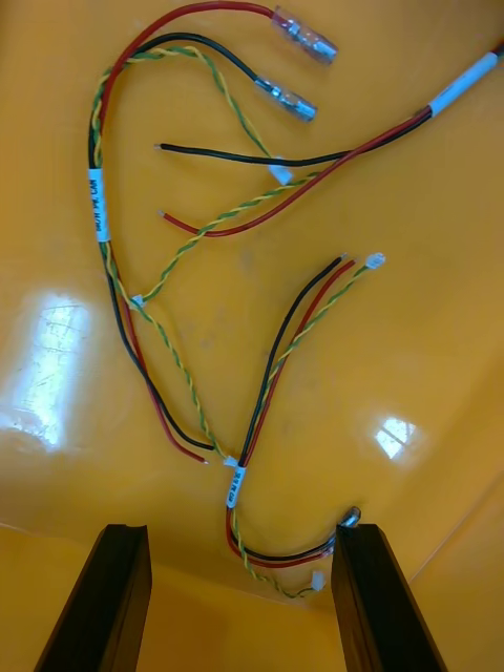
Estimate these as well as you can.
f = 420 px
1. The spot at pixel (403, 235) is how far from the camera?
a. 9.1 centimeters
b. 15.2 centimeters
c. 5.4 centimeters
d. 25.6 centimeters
b
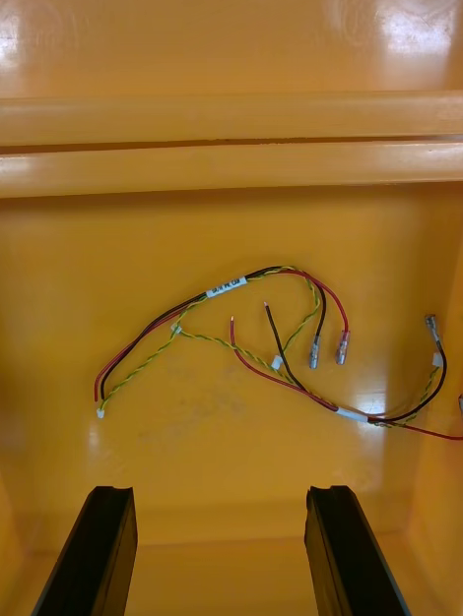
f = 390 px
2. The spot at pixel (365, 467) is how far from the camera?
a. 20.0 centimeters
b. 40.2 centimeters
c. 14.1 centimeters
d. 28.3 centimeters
d
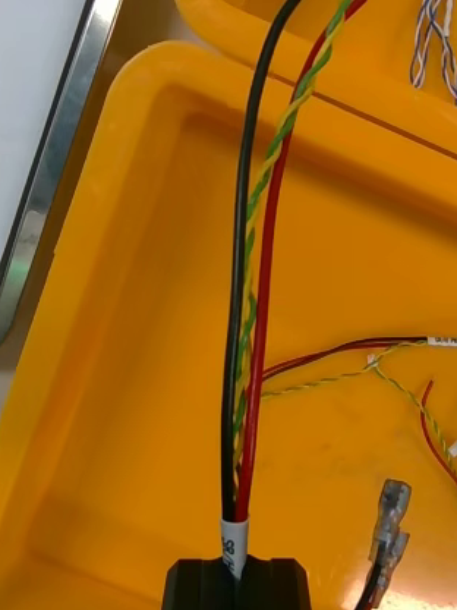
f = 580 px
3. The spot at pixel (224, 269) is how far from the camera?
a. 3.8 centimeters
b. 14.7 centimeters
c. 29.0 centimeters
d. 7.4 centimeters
c
